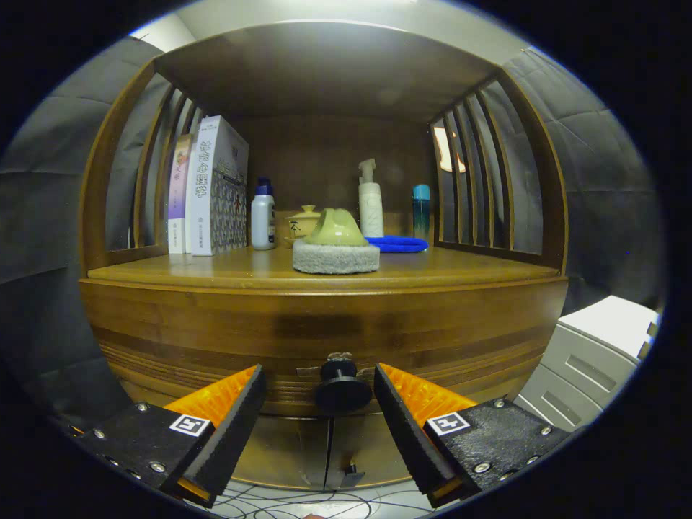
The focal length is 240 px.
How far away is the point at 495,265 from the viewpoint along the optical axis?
0.24 m

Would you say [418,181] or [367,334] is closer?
[367,334]

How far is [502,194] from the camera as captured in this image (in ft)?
0.96

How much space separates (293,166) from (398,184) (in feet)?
0.80

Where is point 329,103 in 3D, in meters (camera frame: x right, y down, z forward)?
(-0.022, -0.397, 0.412)

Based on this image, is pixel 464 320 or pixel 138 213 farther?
pixel 138 213

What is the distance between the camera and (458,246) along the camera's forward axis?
0.43 m

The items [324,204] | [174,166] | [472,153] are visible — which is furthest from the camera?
[324,204]

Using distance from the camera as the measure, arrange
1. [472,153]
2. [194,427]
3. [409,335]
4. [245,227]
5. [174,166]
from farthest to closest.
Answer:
[245,227]
[472,153]
[174,166]
[409,335]
[194,427]

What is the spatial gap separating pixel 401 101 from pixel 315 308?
511mm

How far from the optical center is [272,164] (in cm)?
47.4

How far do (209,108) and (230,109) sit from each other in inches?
1.96

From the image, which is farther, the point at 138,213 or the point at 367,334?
the point at 138,213

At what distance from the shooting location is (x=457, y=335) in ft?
0.57

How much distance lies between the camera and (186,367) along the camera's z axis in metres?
0.15

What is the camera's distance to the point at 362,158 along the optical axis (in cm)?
49.9

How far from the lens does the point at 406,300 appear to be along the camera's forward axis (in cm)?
16.6

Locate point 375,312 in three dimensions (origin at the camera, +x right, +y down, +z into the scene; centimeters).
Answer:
(2.1, 4.3, 16.3)

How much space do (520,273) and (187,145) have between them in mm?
507

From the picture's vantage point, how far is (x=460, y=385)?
17.9 cm

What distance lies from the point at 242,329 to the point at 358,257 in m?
0.11

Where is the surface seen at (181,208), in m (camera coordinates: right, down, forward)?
(-0.257, -0.097, 0.300)

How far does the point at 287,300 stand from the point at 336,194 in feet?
1.31
